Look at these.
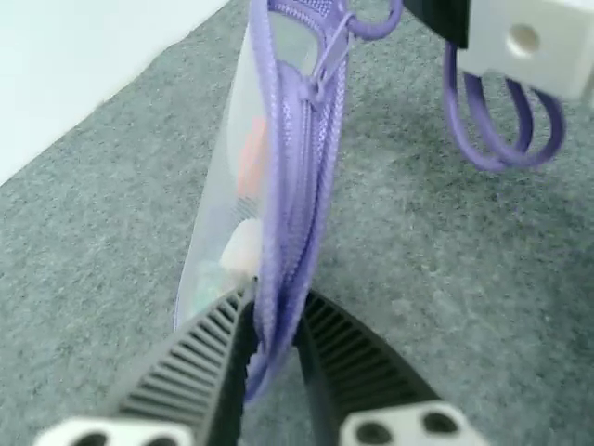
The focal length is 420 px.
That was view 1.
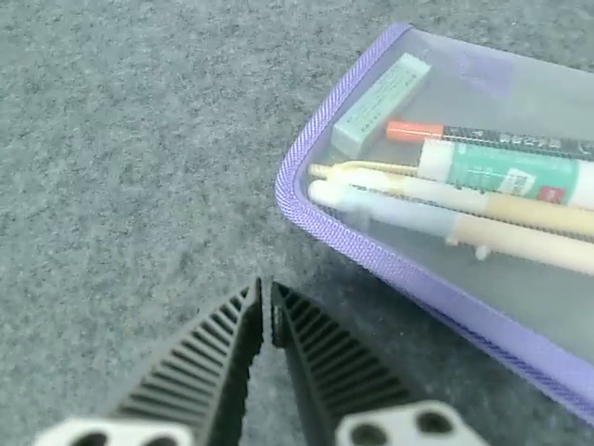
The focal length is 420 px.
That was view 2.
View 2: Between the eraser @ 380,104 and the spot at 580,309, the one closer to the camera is the spot at 580,309.
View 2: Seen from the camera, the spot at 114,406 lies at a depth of 3.2 inches.
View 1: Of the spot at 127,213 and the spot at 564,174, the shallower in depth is the spot at 564,174.
